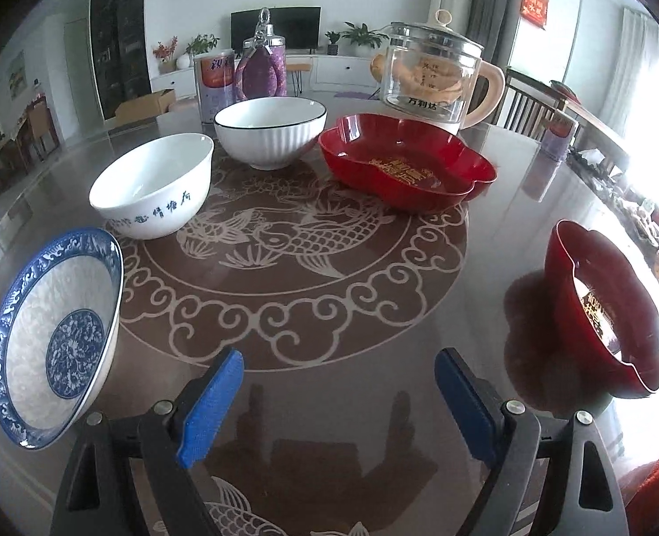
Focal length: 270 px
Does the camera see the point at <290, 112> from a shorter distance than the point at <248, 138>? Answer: No.
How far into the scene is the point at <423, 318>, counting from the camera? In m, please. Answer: Approximately 0.163 m.
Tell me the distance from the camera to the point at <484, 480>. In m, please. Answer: Approximately 0.094 m.
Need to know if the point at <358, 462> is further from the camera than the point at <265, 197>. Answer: No.
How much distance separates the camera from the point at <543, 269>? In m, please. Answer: Approximately 0.200 m.
